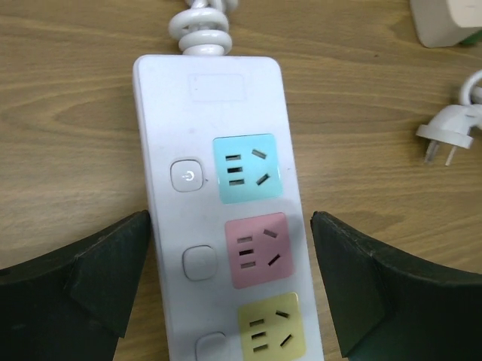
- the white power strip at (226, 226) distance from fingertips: 0.4 inches.
